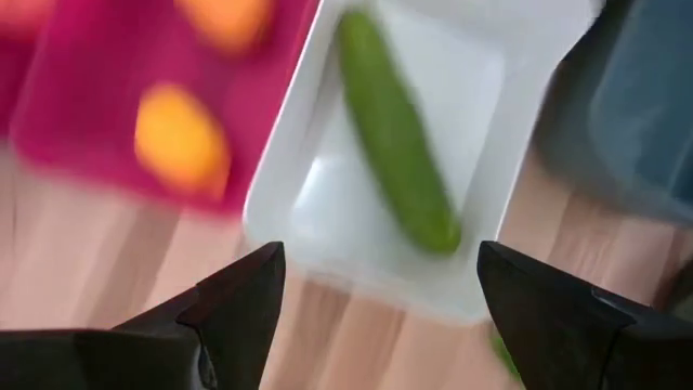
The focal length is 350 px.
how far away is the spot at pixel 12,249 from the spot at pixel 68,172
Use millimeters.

108 mm.

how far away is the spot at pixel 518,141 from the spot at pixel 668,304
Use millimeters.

176 mm.

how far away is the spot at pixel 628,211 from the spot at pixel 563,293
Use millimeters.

242 mm.

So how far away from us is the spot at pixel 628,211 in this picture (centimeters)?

25.3 cm.

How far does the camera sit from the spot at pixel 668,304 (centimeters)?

25.1 cm.

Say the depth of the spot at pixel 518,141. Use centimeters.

21.0 cm.

